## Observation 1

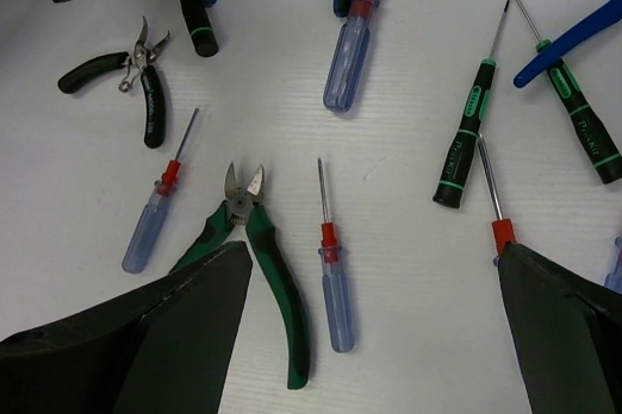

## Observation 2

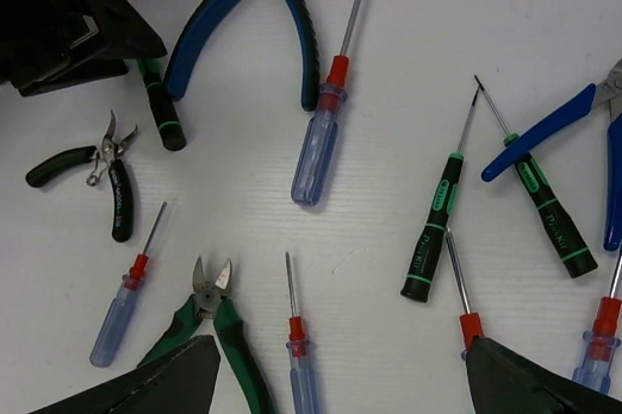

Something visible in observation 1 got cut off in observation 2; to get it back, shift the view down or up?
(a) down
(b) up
a
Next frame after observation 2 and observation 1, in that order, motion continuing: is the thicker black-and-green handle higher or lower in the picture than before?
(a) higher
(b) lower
a
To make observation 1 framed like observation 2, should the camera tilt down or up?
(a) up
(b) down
a
